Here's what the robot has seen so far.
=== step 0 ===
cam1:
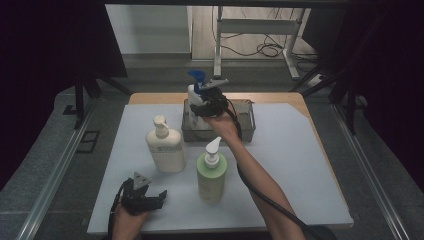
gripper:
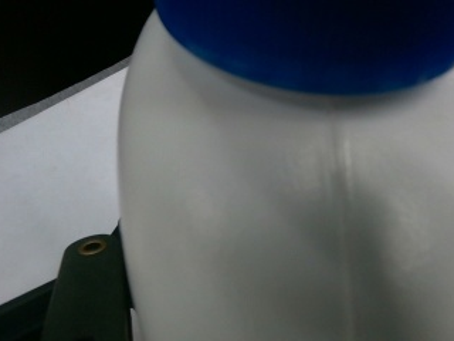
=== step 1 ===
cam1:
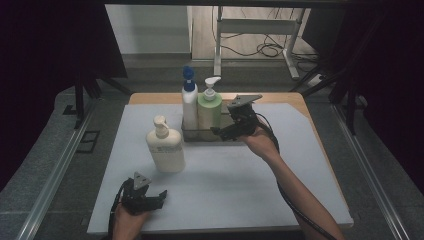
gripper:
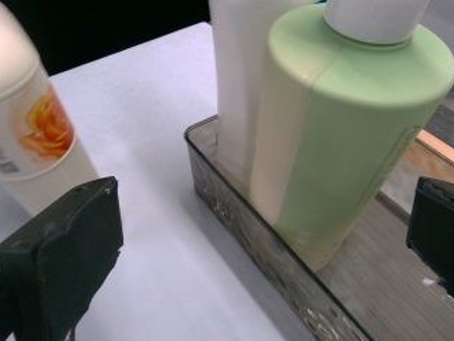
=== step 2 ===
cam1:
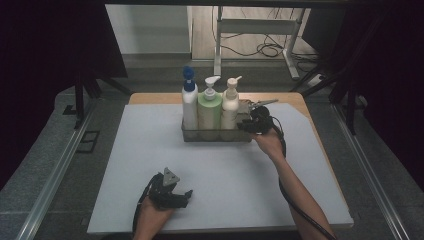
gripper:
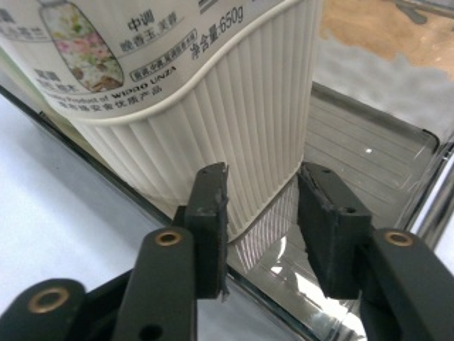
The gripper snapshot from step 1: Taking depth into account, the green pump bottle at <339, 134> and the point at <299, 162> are 28 mm apart.
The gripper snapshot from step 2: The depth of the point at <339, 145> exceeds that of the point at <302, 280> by 36 mm.
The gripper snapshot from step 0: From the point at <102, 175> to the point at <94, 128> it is 71 mm.
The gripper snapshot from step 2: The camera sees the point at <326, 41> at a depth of 194 mm.
